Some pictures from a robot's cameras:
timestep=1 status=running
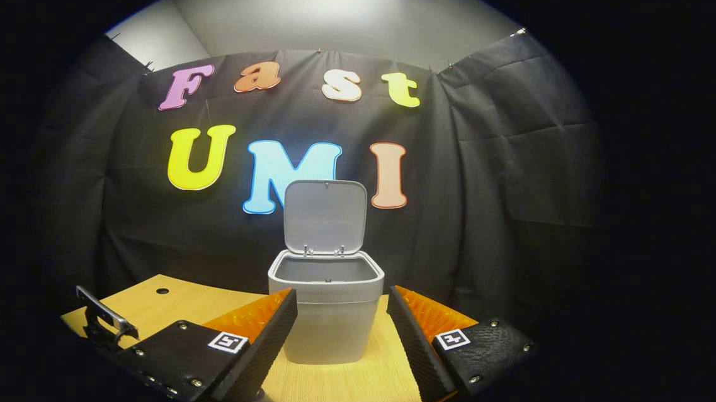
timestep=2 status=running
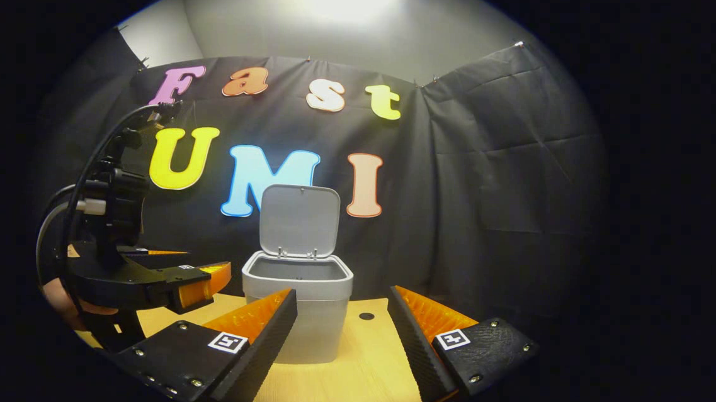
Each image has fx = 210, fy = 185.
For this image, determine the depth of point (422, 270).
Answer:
907 millimeters
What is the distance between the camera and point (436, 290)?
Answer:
839 millimeters
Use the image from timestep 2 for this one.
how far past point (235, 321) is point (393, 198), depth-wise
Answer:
824 millimeters
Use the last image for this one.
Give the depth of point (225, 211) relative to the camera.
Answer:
609 millimeters
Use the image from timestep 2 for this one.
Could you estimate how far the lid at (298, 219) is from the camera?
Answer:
493 millimeters
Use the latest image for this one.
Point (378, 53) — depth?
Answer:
1031 millimeters
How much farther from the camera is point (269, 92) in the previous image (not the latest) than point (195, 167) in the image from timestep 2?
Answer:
112 millimeters
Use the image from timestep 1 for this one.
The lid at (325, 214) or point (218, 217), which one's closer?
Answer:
The lid at (325, 214)
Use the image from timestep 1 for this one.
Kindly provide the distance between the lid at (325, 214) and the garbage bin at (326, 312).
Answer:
268 millimeters
